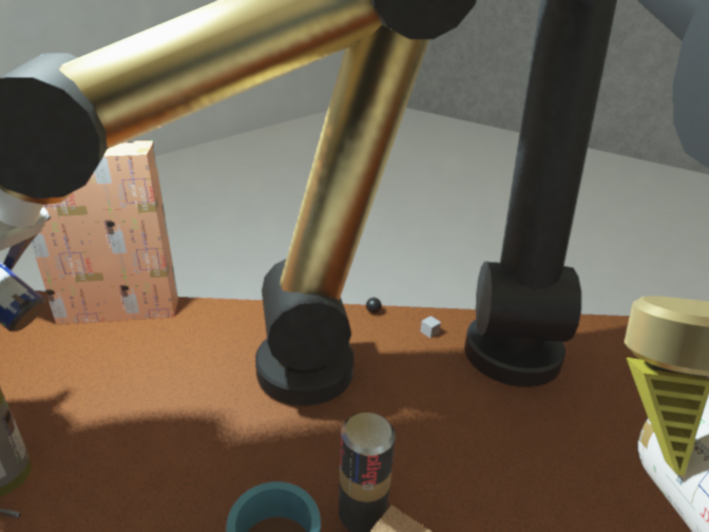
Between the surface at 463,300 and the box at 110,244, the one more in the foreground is the box at 110,244.
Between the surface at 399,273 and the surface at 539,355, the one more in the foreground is the surface at 539,355.
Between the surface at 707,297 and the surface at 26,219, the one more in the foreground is the surface at 26,219.
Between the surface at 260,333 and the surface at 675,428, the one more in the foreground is the surface at 675,428.
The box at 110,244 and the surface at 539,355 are 665 mm apart.
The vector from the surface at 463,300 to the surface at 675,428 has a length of 1756 mm.
